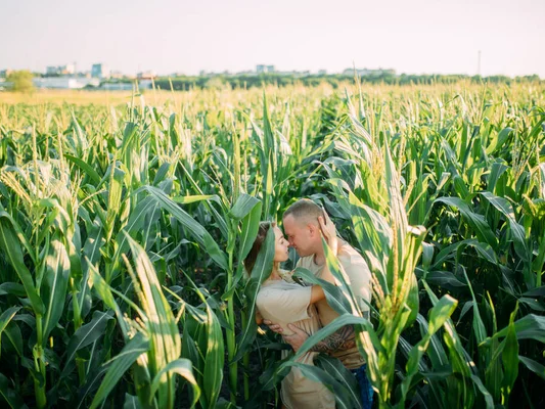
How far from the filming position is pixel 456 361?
62.7 inches

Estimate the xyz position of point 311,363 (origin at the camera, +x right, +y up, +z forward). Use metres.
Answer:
(0.19, -0.80, 2.24)

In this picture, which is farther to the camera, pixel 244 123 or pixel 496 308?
pixel 244 123

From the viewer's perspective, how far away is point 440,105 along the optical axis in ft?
19.3

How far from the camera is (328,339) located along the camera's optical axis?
87.2 inches

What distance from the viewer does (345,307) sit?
193 cm

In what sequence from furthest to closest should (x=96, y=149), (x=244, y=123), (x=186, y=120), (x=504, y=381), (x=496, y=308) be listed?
(x=186, y=120) → (x=244, y=123) → (x=96, y=149) → (x=496, y=308) → (x=504, y=381)

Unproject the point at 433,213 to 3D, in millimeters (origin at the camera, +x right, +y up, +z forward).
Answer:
(1333, -72, 3717)

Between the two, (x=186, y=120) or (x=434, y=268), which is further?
(x=186, y=120)

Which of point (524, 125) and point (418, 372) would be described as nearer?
point (418, 372)

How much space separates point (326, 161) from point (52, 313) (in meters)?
1.98

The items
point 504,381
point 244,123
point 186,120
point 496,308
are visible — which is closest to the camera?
point 504,381

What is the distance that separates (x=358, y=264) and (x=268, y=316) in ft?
1.74

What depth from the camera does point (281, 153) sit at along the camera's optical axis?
3830mm

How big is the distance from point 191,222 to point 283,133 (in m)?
2.89

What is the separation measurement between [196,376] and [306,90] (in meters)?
21.6

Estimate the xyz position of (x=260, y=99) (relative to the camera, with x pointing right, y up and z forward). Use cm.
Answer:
(-43, 370, 1580)

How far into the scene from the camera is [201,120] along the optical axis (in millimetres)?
8798

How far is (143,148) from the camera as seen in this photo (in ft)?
9.97

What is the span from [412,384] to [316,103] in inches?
546

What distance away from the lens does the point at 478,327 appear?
5.78ft

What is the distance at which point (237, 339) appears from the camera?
2.46 metres

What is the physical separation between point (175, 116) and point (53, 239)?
2.14 m
